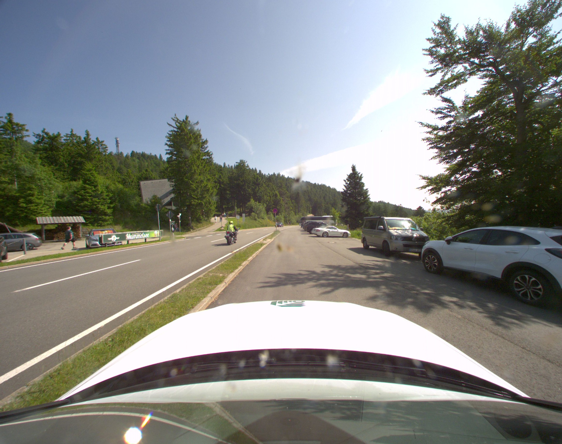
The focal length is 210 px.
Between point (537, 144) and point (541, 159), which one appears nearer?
point (541, 159)

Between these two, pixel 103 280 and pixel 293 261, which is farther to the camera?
pixel 293 261

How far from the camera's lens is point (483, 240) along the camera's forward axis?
5.15 m

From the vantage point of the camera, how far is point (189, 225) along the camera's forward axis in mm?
37407

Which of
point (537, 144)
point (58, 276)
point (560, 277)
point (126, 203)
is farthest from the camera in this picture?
point (126, 203)

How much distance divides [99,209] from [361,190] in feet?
131

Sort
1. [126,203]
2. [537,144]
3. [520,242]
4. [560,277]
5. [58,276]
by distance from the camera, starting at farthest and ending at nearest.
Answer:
[126,203]
[537,144]
[58,276]
[520,242]
[560,277]

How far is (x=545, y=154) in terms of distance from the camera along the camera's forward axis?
571 centimetres

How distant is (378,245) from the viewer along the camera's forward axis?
11.2 meters

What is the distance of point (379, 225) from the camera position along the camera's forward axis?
11716 millimetres

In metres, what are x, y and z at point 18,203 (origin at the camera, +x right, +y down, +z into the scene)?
(-32.78, -2.14, 25.92)

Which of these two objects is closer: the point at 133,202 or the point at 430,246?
the point at 430,246

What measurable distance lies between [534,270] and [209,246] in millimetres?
13411

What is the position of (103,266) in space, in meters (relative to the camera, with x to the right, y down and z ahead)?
(-6.47, 1.62, 7.50)

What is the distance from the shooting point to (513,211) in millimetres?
7585

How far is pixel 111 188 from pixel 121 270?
34551mm

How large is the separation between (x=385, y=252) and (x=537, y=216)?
541 cm

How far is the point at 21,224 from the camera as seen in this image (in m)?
24.4

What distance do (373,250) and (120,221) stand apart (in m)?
36.0

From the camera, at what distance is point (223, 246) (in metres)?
13.7

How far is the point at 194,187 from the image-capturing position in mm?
36675

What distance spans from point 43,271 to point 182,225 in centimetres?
3103

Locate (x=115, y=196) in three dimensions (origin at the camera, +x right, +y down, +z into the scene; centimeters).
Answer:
(-2615, -363, 3250)
